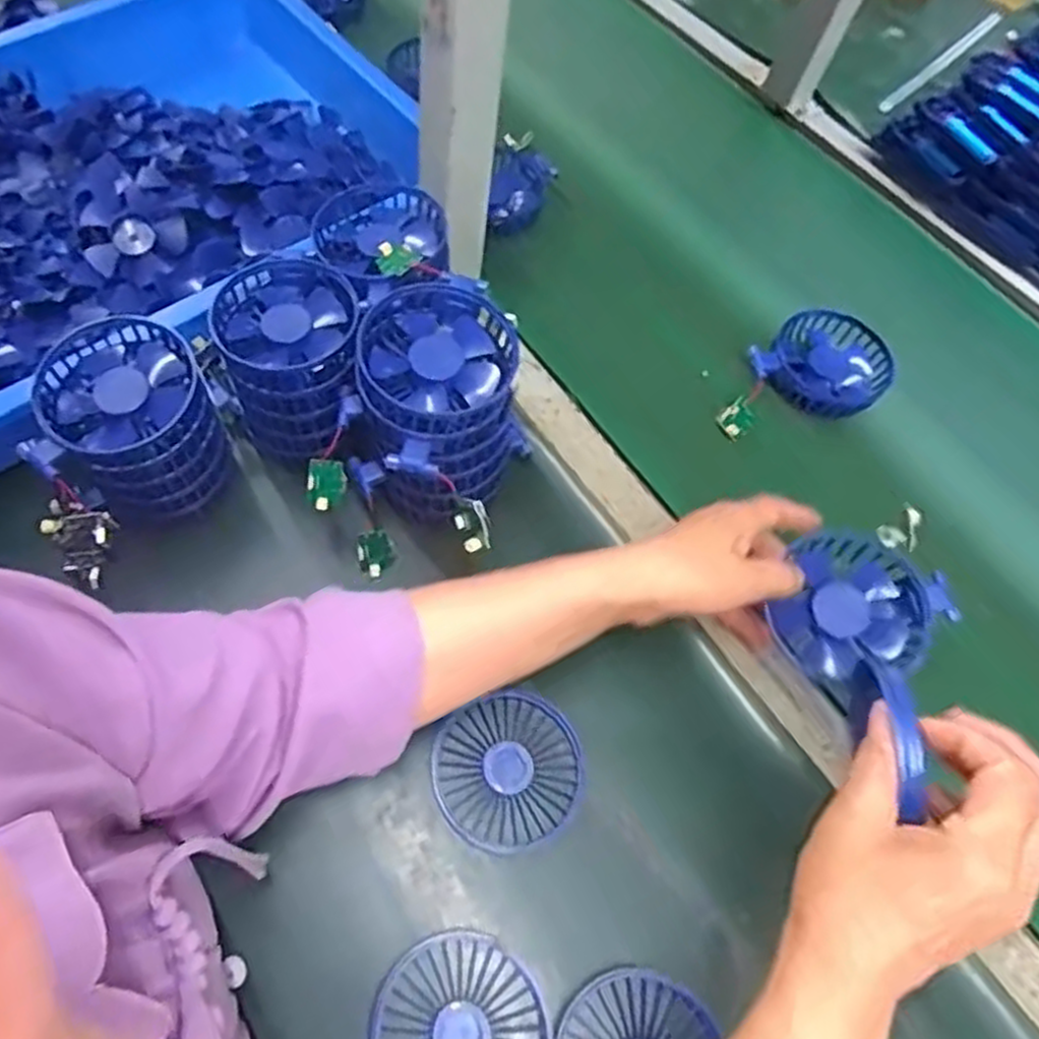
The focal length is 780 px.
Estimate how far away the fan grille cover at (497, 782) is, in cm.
46.9
